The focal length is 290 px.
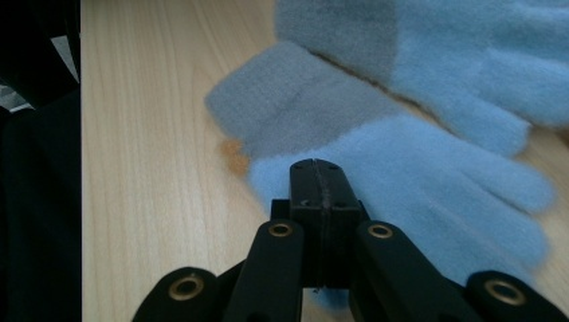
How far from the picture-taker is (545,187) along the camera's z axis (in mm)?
106

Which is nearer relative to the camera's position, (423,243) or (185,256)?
(423,243)

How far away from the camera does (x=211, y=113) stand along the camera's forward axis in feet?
0.478

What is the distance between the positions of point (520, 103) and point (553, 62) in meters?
0.017

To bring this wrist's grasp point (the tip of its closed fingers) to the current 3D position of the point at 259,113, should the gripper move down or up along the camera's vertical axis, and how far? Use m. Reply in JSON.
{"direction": "up", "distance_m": 0.028}

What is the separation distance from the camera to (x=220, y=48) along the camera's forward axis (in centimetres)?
16.8

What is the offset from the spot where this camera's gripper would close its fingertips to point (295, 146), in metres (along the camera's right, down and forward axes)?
(-0.004, -0.012, 0.004)

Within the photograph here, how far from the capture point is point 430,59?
13.4cm

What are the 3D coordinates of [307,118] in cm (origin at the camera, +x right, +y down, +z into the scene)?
(1.0, -1.8, 12.6)

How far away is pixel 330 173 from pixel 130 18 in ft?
0.639

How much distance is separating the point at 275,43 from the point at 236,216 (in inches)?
3.90

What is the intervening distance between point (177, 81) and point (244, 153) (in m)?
0.074

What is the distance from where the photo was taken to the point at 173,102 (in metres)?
0.155

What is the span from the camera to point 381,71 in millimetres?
140

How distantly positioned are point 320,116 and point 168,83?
0.091 metres

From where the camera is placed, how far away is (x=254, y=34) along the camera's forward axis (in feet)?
0.554

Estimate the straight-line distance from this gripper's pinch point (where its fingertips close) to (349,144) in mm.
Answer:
21

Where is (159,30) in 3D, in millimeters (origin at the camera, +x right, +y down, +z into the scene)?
(-81, -85, 188)

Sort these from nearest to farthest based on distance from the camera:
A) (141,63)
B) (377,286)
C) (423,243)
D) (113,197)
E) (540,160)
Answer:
(377,286) < (423,243) < (540,160) < (113,197) < (141,63)

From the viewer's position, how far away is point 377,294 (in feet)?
0.180

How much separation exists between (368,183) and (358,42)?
0.083 metres

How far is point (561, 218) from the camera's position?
0.099 metres

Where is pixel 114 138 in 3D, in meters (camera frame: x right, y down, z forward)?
(-0.088, -0.011, 0.150)

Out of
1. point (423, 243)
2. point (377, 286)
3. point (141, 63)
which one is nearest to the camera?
point (377, 286)

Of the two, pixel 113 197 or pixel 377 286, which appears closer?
pixel 377 286

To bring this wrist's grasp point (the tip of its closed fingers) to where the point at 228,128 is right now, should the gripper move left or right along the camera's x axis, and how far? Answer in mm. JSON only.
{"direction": "left", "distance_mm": 34}
